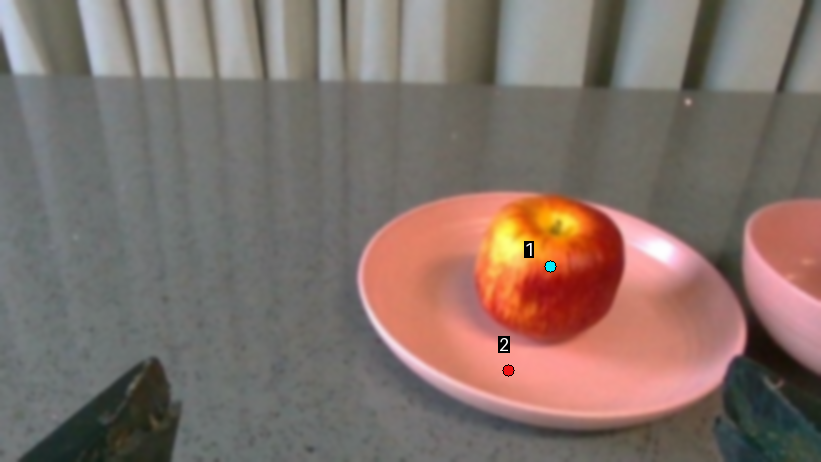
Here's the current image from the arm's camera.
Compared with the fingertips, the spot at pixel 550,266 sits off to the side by 7.1 centimetres right.
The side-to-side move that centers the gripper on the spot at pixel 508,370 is 5.6 centimetres right.
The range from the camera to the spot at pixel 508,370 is 31.9 centimetres.
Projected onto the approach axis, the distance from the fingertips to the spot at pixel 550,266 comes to 17.6 centimetres.
